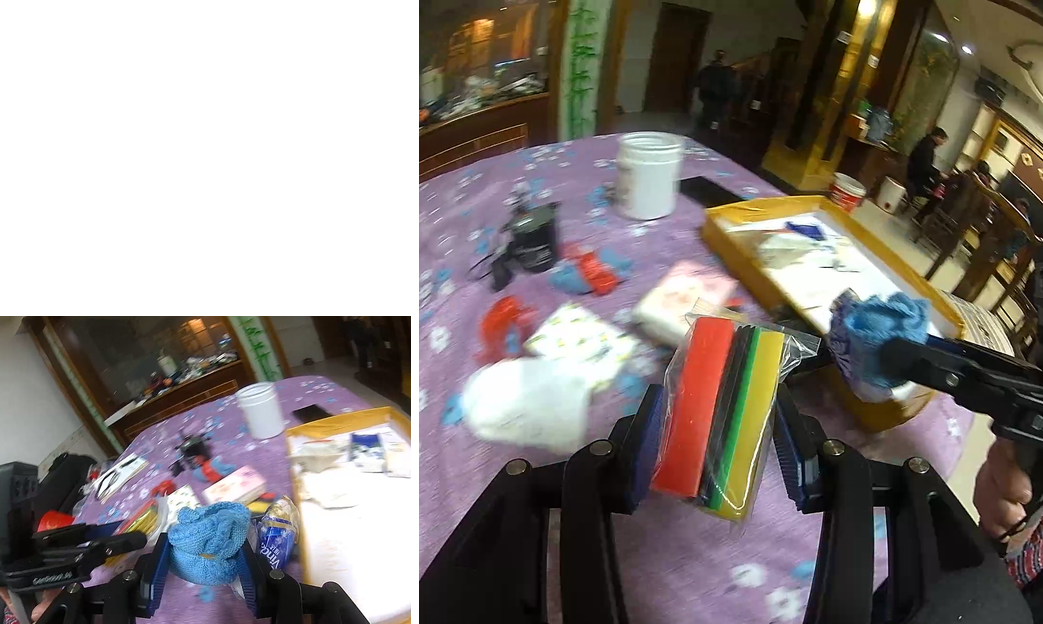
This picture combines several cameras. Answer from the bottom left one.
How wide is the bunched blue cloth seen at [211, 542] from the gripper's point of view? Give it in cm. 4.1
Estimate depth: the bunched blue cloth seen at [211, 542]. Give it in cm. 10.3
